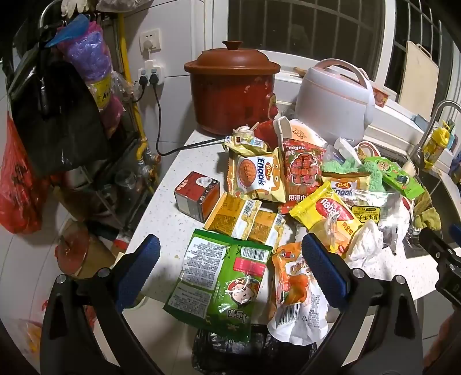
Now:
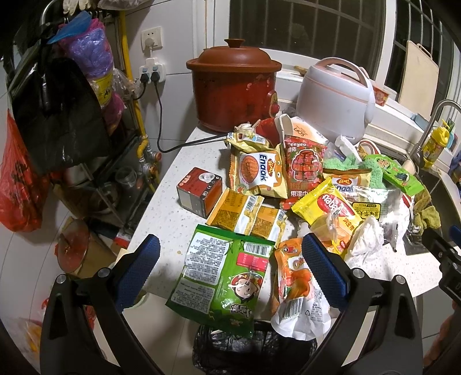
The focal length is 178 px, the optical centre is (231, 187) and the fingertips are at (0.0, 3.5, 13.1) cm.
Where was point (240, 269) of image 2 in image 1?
[237, 274]
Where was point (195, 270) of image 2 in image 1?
[192, 274]
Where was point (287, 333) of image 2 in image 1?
[284, 338]
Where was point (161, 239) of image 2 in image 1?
[161, 241]
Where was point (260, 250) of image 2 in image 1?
[257, 255]
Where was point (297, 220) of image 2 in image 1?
[295, 224]
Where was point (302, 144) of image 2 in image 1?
[300, 147]
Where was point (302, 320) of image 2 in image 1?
[299, 325]
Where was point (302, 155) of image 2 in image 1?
[300, 159]
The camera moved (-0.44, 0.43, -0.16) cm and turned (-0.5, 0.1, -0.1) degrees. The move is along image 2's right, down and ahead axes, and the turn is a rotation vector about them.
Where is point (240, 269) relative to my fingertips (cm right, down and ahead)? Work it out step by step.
Same point in image 1: (237, 274)
Lens distortion: small
Without the rotation = (237, 274) rotated by (0.5, -0.1, 0.1) degrees = (237, 272)
Parallax in x = 237 − 240 = -3 px, too small to triangulate
Depth by eye ≈ 19.7 cm
Right of the camera ≈ 1.0 cm
Down from the camera ≈ 9.7 cm
From the fingertips = (right, down, depth) − fingertips = (1.0, 9.7, 19.7) − (0.0, 3.5, 13.1) = (1.0, 6.2, 6.6) cm
Between the fingers? no
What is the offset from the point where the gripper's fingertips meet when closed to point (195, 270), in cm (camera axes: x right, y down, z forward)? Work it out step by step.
Same point in image 1: (192, 274)
Lens distortion: too large to triangulate
Depth by eye ≈ 20.3 cm
Right of the camera ≈ -4.5 cm
Down from the camera ≈ 10.4 cm
From the fingertips = (right, down, depth) − fingertips = (-4.5, 10.4, 20.3) − (0.0, 3.5, 13.1) = (-4.5, 6.9, 7.2) cm
Between the fingers? no
